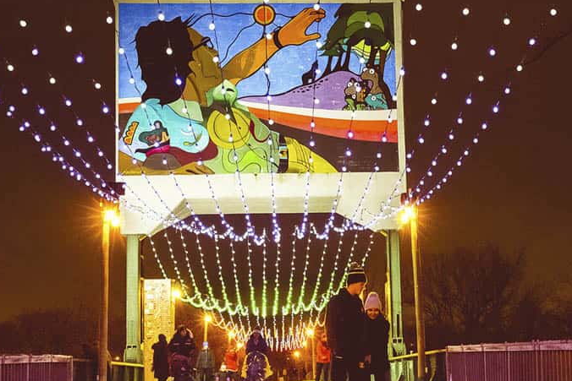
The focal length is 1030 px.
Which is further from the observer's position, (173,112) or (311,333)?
(311,333)

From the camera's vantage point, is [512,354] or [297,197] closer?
[512,354]

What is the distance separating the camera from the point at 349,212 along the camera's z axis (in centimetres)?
3410

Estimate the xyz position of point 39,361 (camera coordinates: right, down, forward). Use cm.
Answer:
(-468, 325, 1966)

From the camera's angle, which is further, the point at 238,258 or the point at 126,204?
the point at 238,258

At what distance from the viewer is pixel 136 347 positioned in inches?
1310

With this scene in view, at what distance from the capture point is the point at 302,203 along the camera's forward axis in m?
33.6

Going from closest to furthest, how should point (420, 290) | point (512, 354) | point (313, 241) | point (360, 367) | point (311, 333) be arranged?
point (360, 367) → point (512, 354) → point (420, 290) → point (313, 241) → point (311, 333)

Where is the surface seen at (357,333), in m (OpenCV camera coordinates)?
(0.74, 1.48, 10.73)

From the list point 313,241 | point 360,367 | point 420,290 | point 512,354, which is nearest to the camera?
point 360,367

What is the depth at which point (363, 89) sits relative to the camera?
1263 inches

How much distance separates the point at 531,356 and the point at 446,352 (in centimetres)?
880

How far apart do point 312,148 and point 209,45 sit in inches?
180

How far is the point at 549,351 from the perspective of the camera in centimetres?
1528

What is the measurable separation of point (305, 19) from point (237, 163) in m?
4.97

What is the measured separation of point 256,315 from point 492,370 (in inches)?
1132

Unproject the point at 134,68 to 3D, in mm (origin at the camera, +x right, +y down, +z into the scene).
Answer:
(-4721, -3813, 31816)

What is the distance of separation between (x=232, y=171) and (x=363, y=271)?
826 inches

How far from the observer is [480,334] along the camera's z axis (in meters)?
64.6

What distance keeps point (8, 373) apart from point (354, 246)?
26.1 meters

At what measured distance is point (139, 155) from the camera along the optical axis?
31.6 meters

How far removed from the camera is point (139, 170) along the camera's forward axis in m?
31.5

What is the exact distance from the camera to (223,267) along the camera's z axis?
4757cm
